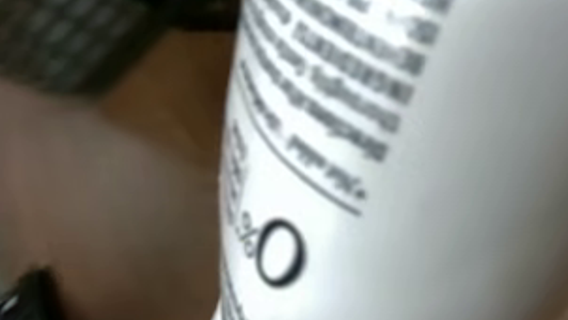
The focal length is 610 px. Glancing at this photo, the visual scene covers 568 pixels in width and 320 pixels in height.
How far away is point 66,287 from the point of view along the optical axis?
23.14 inches

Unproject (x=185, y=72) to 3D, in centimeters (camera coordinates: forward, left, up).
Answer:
(60.7, 9.7, 8.7)

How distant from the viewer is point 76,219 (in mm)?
620

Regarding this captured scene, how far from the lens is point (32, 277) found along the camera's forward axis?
59.8cm

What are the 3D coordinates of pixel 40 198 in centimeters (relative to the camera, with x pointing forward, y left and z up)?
(67.0, 26.4, -4.2)

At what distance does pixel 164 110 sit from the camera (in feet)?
1.978

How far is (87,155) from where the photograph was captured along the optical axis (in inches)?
25.63

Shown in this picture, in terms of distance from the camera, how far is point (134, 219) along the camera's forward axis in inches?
22.38

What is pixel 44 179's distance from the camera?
680mm

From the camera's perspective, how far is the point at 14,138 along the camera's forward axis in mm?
751

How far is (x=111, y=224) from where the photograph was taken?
0.584 meters

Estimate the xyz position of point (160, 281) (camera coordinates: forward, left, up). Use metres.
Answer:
(0.520, 0.103, -0.103)

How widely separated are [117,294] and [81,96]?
257 mm
